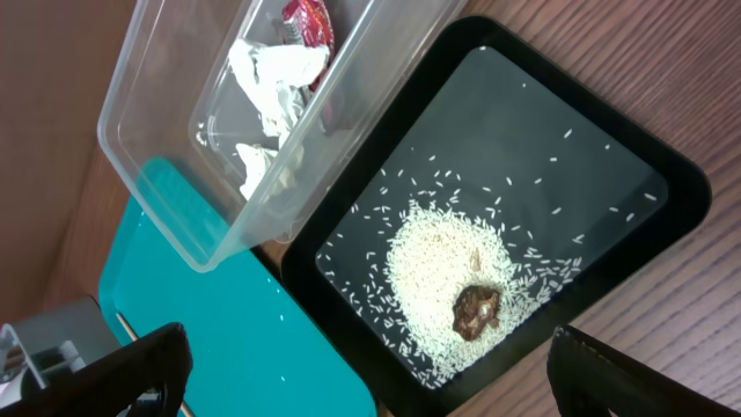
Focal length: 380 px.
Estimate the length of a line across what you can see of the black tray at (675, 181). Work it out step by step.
Physical span ≈ 29.3 cm
Opposite edges: (377, 396), (594, 95)
Apparent span = √((594 - 377)² + (396 - 95)²) = 371 px
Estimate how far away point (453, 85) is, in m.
0.288
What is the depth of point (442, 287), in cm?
31.2
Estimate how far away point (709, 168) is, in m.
0.222
